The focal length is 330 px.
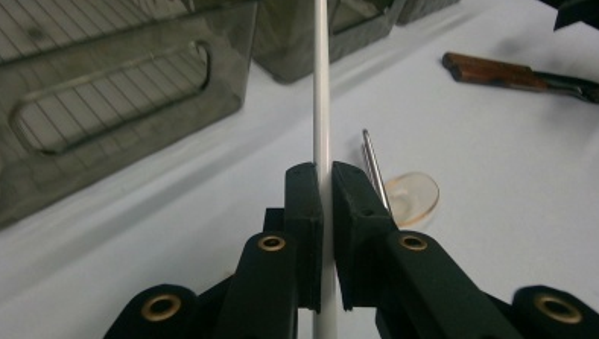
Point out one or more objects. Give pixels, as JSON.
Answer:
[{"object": "white chopstick", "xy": [320, 85]}]

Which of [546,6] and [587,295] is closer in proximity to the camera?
[587,295]

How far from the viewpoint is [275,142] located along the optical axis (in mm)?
211

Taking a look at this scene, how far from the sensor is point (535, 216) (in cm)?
22.7

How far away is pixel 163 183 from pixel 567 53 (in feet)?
1.557

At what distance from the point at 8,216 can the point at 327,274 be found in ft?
0.470

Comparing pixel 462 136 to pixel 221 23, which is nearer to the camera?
pixel 221 23

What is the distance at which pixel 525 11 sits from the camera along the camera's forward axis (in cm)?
44.7

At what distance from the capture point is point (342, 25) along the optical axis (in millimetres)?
244

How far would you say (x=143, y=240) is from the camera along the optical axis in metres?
0.155

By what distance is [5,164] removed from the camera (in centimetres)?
12.1

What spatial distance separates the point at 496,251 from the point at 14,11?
35.4 centimetres

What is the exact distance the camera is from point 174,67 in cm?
22.3

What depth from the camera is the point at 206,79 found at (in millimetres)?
172

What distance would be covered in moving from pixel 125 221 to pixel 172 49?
8.5 cm

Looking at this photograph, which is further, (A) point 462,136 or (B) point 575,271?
(A) point 462,136

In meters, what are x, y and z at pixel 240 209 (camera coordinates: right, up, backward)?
(-0.032, -0.021, -0.177)

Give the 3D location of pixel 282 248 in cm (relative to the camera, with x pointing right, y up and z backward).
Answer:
(-0.4, -1.6, -6.6)
